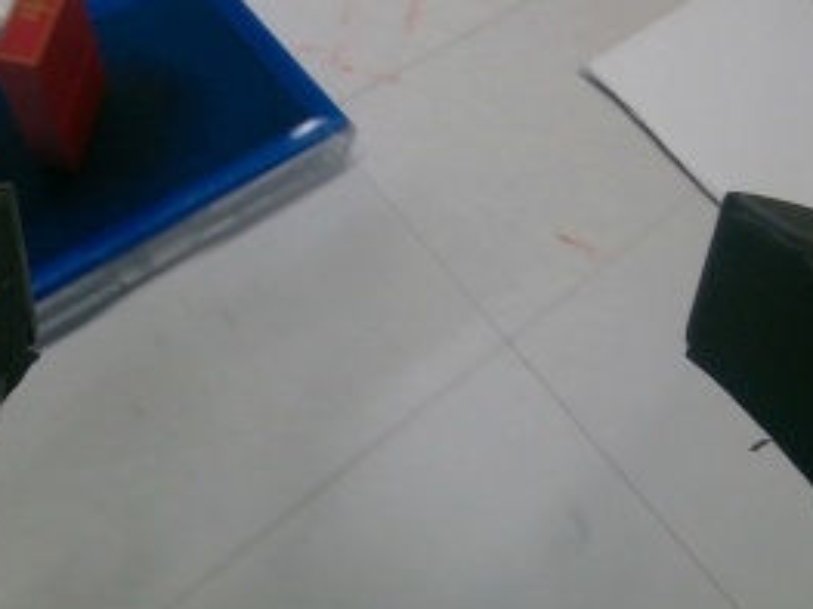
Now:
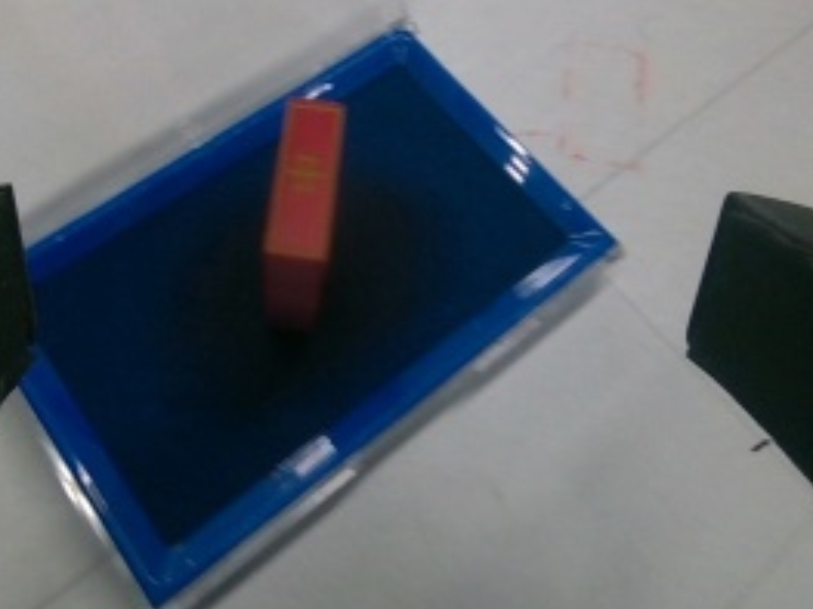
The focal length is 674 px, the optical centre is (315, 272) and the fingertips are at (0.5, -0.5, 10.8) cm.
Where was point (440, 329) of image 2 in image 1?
[186, 176]
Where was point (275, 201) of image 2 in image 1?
[6, 25]
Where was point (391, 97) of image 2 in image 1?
[179, 4]
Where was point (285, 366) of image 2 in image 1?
[55, 197]
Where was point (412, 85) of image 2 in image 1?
out of view
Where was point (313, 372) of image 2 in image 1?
[73, 202]
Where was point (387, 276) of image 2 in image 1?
[150, 136]
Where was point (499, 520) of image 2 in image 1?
[228, 338]
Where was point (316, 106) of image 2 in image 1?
out of view
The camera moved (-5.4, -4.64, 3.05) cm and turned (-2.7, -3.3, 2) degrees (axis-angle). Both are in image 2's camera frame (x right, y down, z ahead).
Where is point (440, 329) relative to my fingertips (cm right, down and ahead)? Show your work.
In image 1: (186, 176)
Lens distortion: small
With the camera's turn undone = (186, 176) rotated by (2.7, 3.3, -2) degrees = (221, 148)
Shift in x = 221 − 440 = -219 px
Pixels from centre = 221 − 315 = -94 px
Depth = (focal length × move right − pixels from centre × move ahead) / shift = (674 × (-5.4) − (-94) × 3.05) / (-219) = (-3639.6 − (-286.7)) / (-219) = -3352.9 / (-219) = 15.3 cm
Right of the camera = (x − centre x) × depth / focal length = (440 − 315) × 15.3 / 674 = 2.8 cm
Down from the camera = (y − centre y) × depth / focal length = (329 − 272) × 15.3 / 674 = 1.3 cm
From the fingertips = (right, down, depth) − fingertips = (2.8, 1.3, 15.3) − (0.5, -0.5, 10.8) = (2.3, 1.8, 4.5) cm
Between the fingers? no
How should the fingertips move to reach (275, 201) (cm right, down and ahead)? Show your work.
In image 1: (6, 25)
Lens distortion: small
With the camera's turn undone = (6, 25) rotated by (2.7, 3.3, -2) degrees = (38, 5)
Shift in x = 38 − 275 = -237 px
Pixels from centre = 38 − 315 = -277 px
Depth = (focal length × move right − pixels from centre × move ahead) / shift = (674 × (-5.4) − (-277) × 3.05) / (-237) = (-3639.6 − (-844.85)) / (-237) = -2794.75 / (-237) = 11.8 cm
Right of the camera = (x − centre x) × depth / focal length = (275 − 315) × 11.8 / 674 = -0.7 cm
Down from the camera = (y − centre y) × depth / focal length = (201 − 272) × 11.8 / 674 = -1.2 cm
From the fingertips = (right, down, depth) − fingertips = (-0.7, -1.2, 11.8) − (0.5, -0.5, 10.8) = (-1.2, -0.7, 1.0) cm
Between the fingers? maybe
